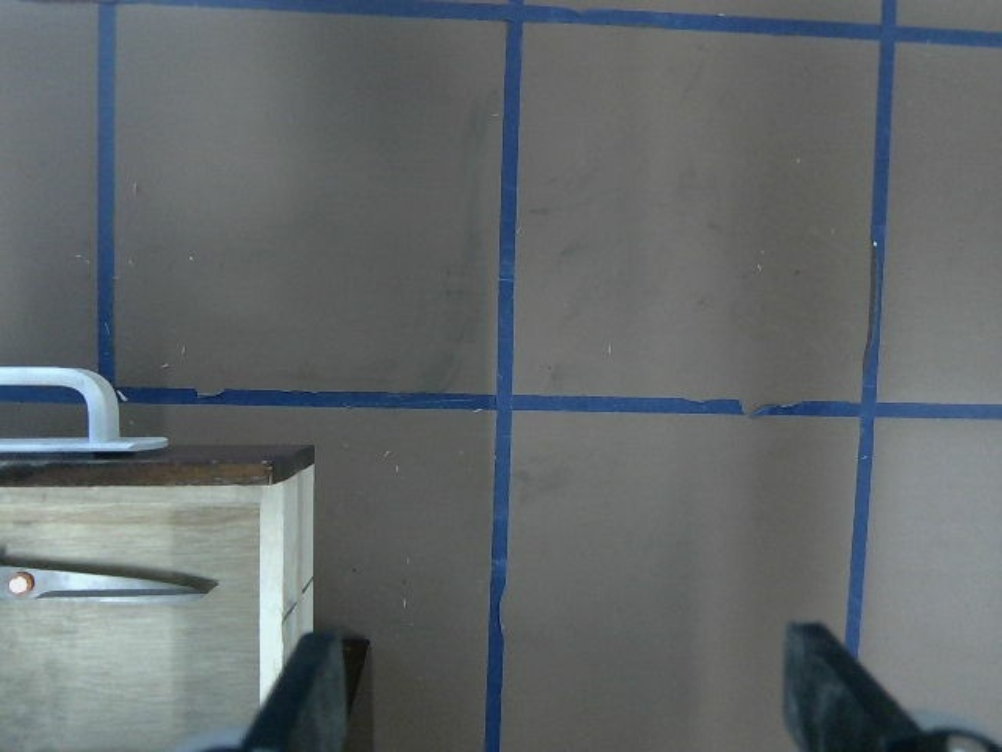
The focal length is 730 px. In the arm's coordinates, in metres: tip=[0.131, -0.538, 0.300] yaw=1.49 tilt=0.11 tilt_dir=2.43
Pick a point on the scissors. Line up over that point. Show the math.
Scissors: pixel (25, 583)
Where the gripper would land: (496, 463)
Gap right in the picture ≈ -0.217 m
Gap up in the picture ≈ -0.031 m
Picture right, in the arm's axes = (cos(yaw), sin(yaw)) = (cos(1.49), sin(1.49)) = (0.081, 0.997)
Picture up, in the arm's axes = (-sin(yaw), cos(yaw)) = (-0.997, 0.081)
Move = gap right × picture right + gap up × picture up = -0.217 × (0.081, 0.997) + (-0.031) × (-0.997, 0.081) = (0.013, -0.219) m
New position = tip + move = (0.131, -0.538) + (0.013, -0.219) = (0.144, -0.757) m
Length of the move = √(0.013² + (-0.219)²) = 0.219 m
Lined up before the move (within 0.02 m)? 0.219 ≥ 0.02, so no
